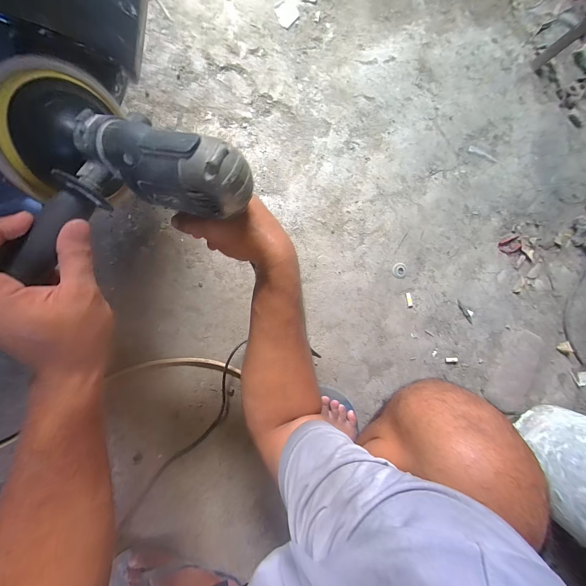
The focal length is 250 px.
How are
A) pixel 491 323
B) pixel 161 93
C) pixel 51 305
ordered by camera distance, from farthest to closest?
pixel 491 323, pixel 161 93, pixel 51 305

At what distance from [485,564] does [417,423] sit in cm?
10.2

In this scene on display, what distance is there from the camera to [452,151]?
0.628 meters

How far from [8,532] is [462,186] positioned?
90.4 cm

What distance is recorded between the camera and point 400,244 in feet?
2.026

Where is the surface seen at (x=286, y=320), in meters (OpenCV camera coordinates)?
(-0.008, 0.034, 0.305)

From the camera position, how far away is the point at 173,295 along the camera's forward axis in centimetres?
56.4

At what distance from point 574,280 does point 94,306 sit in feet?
3.532

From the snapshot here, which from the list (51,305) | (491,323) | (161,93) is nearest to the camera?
(51,305)

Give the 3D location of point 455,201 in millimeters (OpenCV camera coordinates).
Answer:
(408, -230, 633)

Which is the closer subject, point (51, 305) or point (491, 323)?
point (51, 305)

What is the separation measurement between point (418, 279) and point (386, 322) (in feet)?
0.436

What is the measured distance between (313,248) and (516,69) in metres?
0.697

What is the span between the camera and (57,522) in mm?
207

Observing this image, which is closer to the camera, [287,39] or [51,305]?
[51,305]

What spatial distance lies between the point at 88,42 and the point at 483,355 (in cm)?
87.4

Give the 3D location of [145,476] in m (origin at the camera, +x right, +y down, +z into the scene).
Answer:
(-0.325, 0.405, 0.558)

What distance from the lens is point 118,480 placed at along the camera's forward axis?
0.556 meters

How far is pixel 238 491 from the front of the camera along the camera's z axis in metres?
0.572

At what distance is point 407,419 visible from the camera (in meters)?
0.253

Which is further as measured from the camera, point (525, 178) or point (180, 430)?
point (525, 178)

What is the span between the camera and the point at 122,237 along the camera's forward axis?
570mm

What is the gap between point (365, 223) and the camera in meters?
0.612
